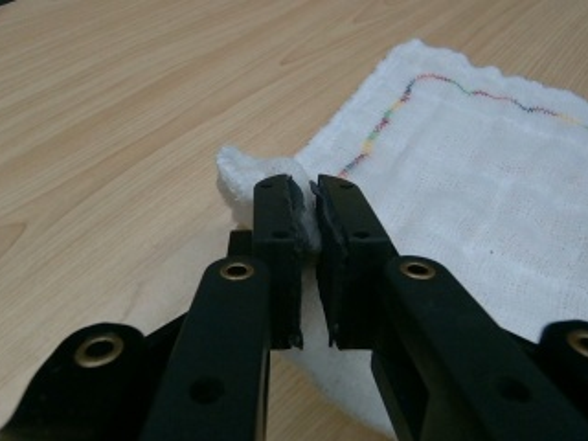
The cloth @ x=511, y=184 is at a depth of 21cm.
From where the picture was taken, the spot at pixel x=500, y=379 is about 5cm away.
When the spot at pixel x=245, y=331 and the spot at pixel x=169, y=219 are compared by distance to the camera, the closer is the spot at pixel x=245, y=331.
